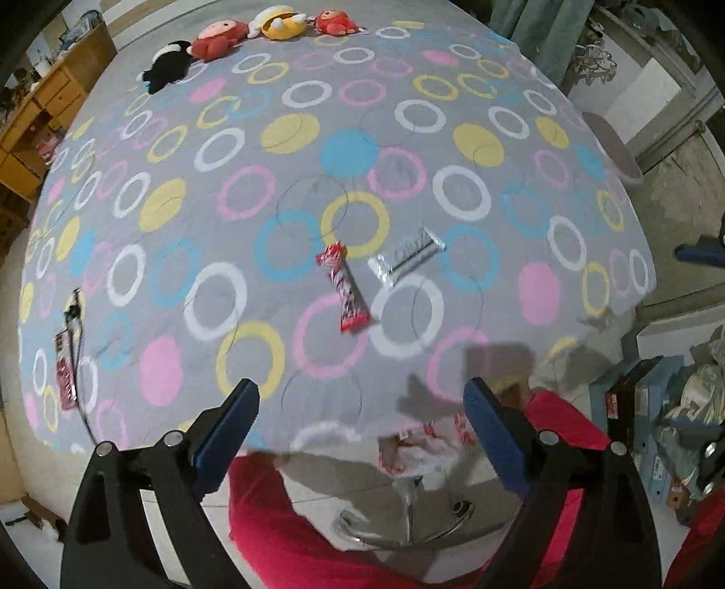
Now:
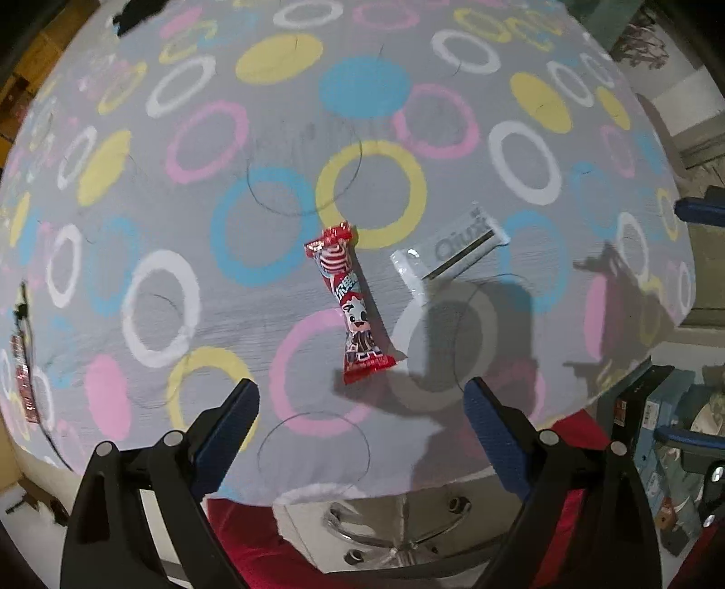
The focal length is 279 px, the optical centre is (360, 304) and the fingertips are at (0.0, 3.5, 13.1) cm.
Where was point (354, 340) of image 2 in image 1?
[345, 306]
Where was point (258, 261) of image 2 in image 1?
[286, 267]
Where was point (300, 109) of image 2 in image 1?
[308, 173]
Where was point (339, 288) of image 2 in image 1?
[336, 278]
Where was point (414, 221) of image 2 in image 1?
[381, 240]
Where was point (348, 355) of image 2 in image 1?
[342, 316]
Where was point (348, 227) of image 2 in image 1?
[341, 245]
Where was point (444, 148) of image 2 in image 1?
[401, 191]
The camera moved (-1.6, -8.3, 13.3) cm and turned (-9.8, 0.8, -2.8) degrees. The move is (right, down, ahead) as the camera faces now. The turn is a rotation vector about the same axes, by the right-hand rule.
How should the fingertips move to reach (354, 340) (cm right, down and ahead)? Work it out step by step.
In image 1: (345, 306)
Lens distortion: small
Corrected for the turn = (345, 306) rotated by (9.8, -0.8, 2.8) degrees = (342, 257)
Shift in y = 257 − 340 = -83 px
Pixels from centre = 257 − 304 = -47 px
Depth = (focal length × move down − pixels from centre × move ahead) ÷ shift = (279 × (-8.3) − (-47) × 13.3) ÷ (-83) = (-2315.7 − (-625.1)) ÷ (-83) = -1690.6 ÷ (-83) = 20.4 cm
Right of the camera = (x − centre x) × depth ÷ focal length = (354 − 360) × 20.4 ÷ 279 = -0.4 cm
Down from the camera = (y − centre y) × depth ÷ focal length = (340 − 304) × 20.4 ÷ 279 = 2.6 cm
Offset = (right, down, depth) − fingertips = (-0.4, 2.6, 20.4) − (0.0, 3.5, 13.1) = (-0.4, -0.9, 7.3) cm
Would closing now pinch that exact spot? no
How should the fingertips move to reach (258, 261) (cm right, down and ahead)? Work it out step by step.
In image 1: (286, 267)
Lens distortion: small
Corrected for the turn = (286, 267) rotated by (9.8, -0.8, 2.8) degrees = (282, 213)
Shift in y = 213 − 261 = -48 px
Pixels from centre = 213 − 304 = -91 px
Depth = (focal length × move down − pixels from centre × move ahead) ÷ shift = (279 × (-8.3) − (-91) × 13.3) ÷ (-48) = (-2315.7 − (-1210.3)) ÷ (-48) = -1105.4 ÷ (-48) = 23.0 cm
Right of the camera ≈ -9.0 cm
Down from the camera ≈ -3.8 cm
Offset = (right, down, depth) − fingertips = (-9.0, -3.8, 23.0) − (0.0, 3.5, 13.1) = (-9.0, -7.3, 9.9) cm
Would closing now pinch that exact spot? no
